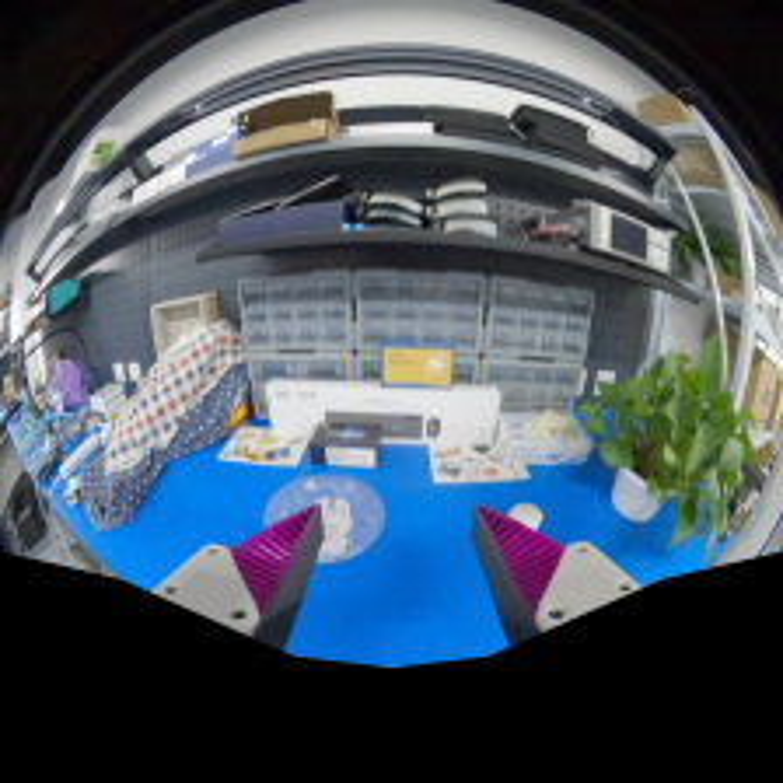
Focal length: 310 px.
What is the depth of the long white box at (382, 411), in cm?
71.8
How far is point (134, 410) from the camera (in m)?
0.524
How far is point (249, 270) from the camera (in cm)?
77.7
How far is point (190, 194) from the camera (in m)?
0.581
